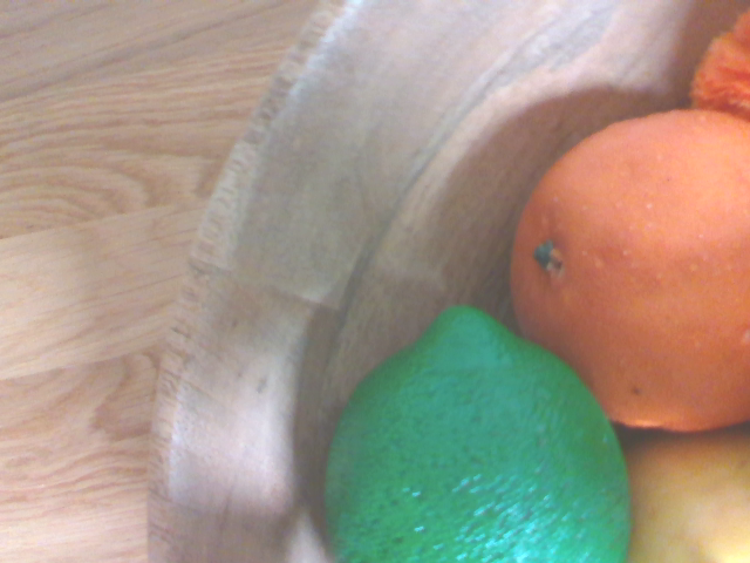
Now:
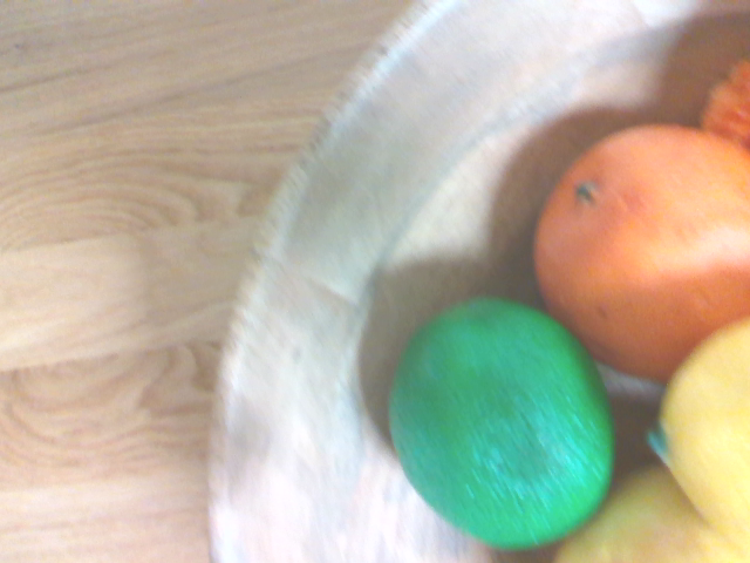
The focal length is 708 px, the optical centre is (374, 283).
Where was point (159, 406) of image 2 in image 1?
[117, 427]
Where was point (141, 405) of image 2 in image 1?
[95, 426]
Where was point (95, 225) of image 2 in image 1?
[29, 217]
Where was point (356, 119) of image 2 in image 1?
[322, 70]
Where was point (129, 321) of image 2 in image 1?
[75, 329]
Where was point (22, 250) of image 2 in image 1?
out of view
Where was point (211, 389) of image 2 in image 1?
hidden
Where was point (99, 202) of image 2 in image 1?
[31, 189]
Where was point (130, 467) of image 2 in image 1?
[87, 499]
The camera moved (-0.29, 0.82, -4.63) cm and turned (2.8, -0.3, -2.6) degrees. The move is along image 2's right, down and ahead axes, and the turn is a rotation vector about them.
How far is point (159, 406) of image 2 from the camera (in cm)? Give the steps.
Match in image 1: (117, 427)
Lens distortion: small
Corrected for the turn = (117, 427) rotated by (-2.8, 0.3, 2.6) degrees = (111, 451)
Parallax in x = 111 − 159 = -48 px
Pixels from centre = 111 − 374 = -263 px
Depth = (focal length × move right − pixels from centre × move ahead) ÷ parallax = (708 × (-0.29) − (-263) × (-4.63)) ÷ (-48) = (-205.32 − 1217.69) ÷ (-48) = -1423.01 ÷ (-48) = 29.6 cm
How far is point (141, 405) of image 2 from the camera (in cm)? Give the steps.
Match in image 1: (95, 426)
Lens distortion: small
Corrected for the turn = (95, 426) rotated by (-2.8, 0.3, 2.6) degrees = (89, 449)
Parallax in x = 89 − 141 = -52 px
Pixels from centre = 89 − 374 = -285 px
Depth = (focal length × move right − pixels from centre × move ahead) ÷ parallax = (708 × (-0.29) − (-285) × (-4.63)) ÷ (-52) = (-205.32 − 1319.55) ÷ (-52) = -1524.87 ÷ (-52) = 29.3 cm
